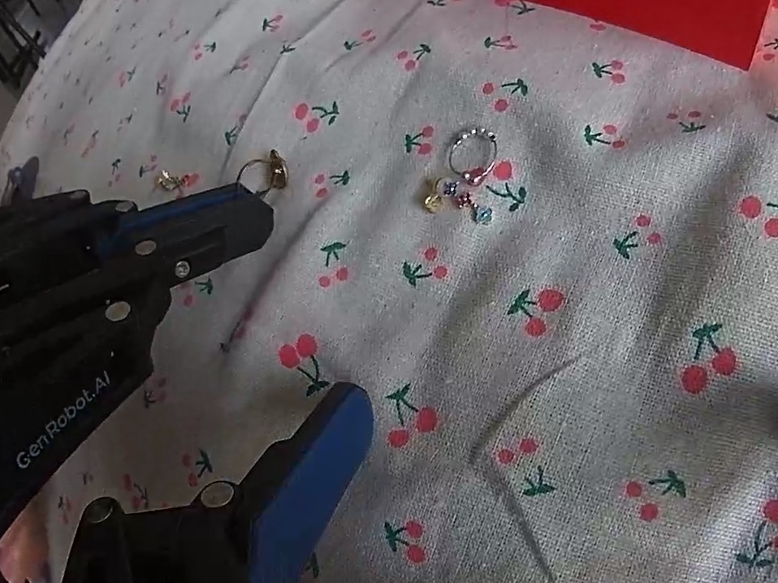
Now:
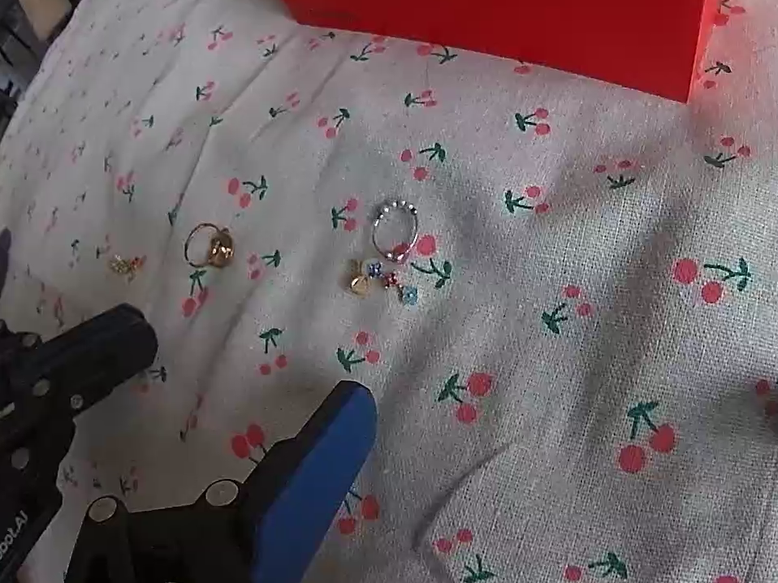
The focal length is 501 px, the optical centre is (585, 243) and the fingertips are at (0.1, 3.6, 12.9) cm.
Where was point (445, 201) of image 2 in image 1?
[524, 131]
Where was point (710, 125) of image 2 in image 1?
[770, 90]
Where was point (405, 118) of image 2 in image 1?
[486, 57]
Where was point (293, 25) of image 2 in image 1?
out of view
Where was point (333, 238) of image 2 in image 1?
[406, 161]
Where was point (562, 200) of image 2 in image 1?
[637, 139]
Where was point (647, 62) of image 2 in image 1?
[716, 29]
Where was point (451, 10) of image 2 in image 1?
out of view
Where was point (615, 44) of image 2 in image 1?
[690, 8]
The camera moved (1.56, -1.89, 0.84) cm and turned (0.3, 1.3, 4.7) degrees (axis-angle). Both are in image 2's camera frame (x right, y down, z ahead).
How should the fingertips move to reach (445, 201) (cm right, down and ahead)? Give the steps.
Match in image 1: (524, 131)
Lens distortion: small
Corrected for the turn = (524, 131) rotated by (-0.3, -1.3, -4.7) degrees = (504, 139)
Shift in y = 139 - 201 = -62 px
Pixels from centre = 139 - 243 = -104 px
Depth = (focal length × move down - pixels from centre × move ahead) / shift = (501 × (-1.89) - (-104) × 0.84) / (-62) = (-946.89 - (-87.36)) / (-62) = -859.53 / (-62) = 13.9 cm
Right of the camera = (x - centre x) × depth / focal length = (445 - 585) × 13.9 / 501 = -3.9 cm
Down from the camera = (y - centre y) × depth / focal length = (201 - 243) × 13.9 / 501 = -1.2 cm
Offset = (right, down, depth) - fingertips = (-3.9, -1.2, 13.9) - (0.1, 3.6, 12.9) = (-4.0, -4.8, 1.0) cm
If I closed now, would that point be between the fingertips? no
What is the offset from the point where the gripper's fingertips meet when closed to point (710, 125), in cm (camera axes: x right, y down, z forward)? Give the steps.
Match in image 1: (770, 90)
Lens distortion: too large to triangulate
Depth by eye ≈ 14.3 cm
Right of the camera ≈ 3.7 cm
Down from the camera ≈ -3.5 cm
Offset = (right, down, depth) - fingertips = (3.7, -3.5, 14.3) - (0.1, 3.6, 12.9) = (3.6, -7.1, 1.4) cm
If I closed now, would that point be between the fingertips? no
